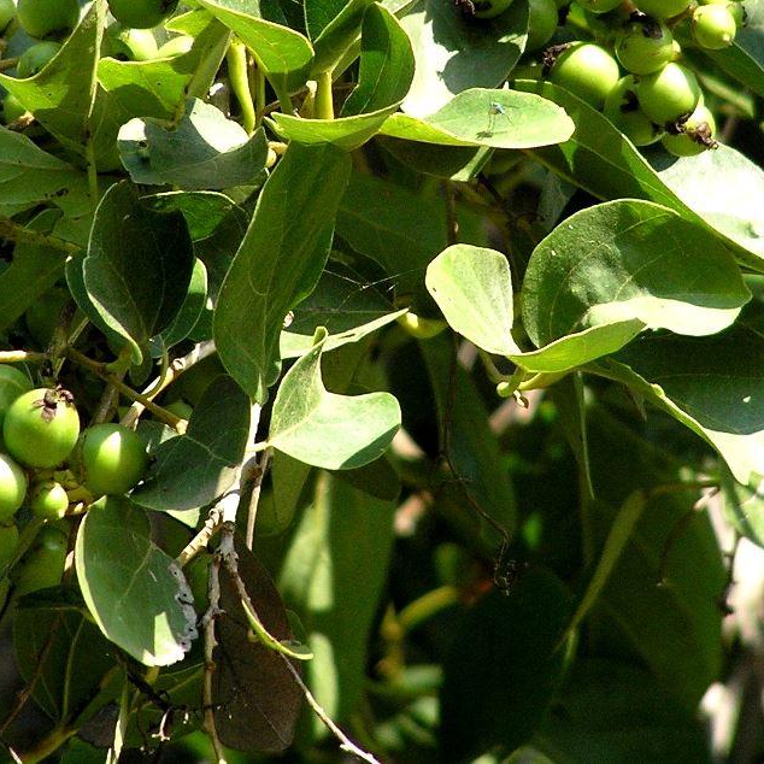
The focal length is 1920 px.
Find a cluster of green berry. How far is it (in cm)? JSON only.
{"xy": [0, 422], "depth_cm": 37.3}
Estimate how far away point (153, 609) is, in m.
0.365
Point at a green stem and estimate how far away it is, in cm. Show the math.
Pixel: (241, 84)
Opposite edges: (233, 40), (250, 133)
Span in pixels = √((250 − 233)² + (133 − 40)²) = 95 px
Physical span ≈ 2.0 cm
Distance = focal length × physical span ÷ span in pixels = 1920 × 2.0 ÷ 95 = 40.4 cm
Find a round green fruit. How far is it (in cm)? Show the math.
Pixel: (41, 427)
Opposite edges: (24, 463), (59, 389)
Span in pixels = √((59 − 24)² + (463 − 389)²) = 82 px
Physical span ≈ 1.5 cm
Distance = focal length × physical span ÷ span in pixels = 1920 × 1.5 ÷ 82 = 35.1 cm
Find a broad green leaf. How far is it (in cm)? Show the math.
Pixel: (277, 262)
Opposite edges: (236, 380), (321, 146)
Span in pixels = √((321 − 236)² + (380 − 146)²) = 249 px
Physical span ≈ 4.8 cm
Distance = focal length × physical span ÷ span in pixels = 1920 × 4.8 ÷ 249 = 37.0 cm
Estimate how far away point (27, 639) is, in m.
0.467
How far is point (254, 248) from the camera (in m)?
0.366
